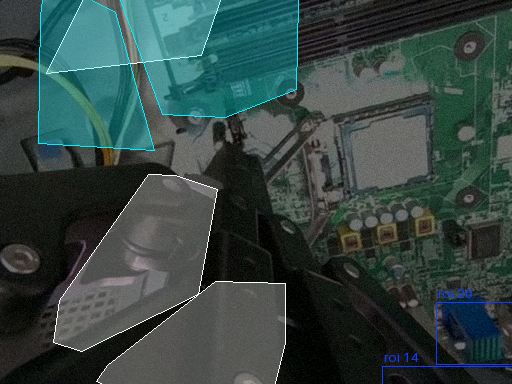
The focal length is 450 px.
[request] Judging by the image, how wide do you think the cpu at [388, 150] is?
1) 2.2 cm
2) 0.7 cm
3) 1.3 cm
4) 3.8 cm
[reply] 4
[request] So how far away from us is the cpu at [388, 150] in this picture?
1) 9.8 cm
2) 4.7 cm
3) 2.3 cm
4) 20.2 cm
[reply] 4
